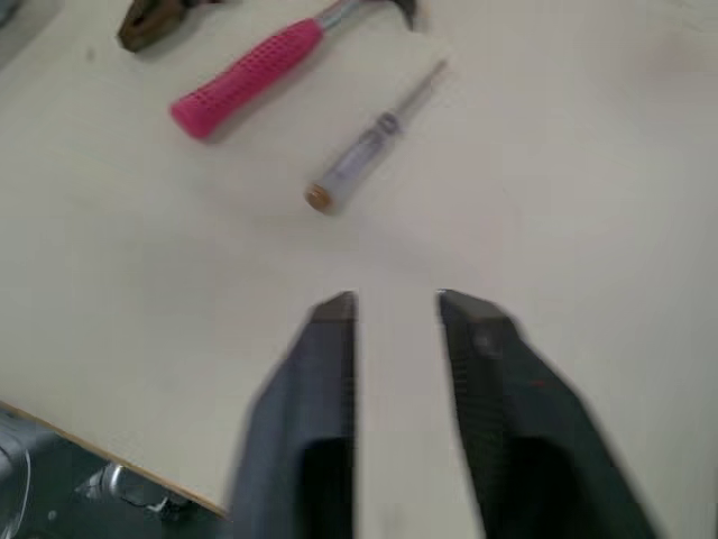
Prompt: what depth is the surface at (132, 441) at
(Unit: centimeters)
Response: 17.7 centimeters.

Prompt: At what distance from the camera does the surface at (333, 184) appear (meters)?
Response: 0.215 meters.

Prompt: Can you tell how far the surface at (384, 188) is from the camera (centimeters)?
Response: 22.6 centimeters.

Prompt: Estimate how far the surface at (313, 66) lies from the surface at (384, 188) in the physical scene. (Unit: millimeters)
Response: 86 millimeters.

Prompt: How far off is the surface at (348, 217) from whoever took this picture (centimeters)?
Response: 21.8 centimeters.

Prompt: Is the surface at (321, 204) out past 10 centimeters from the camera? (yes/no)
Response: Yes.

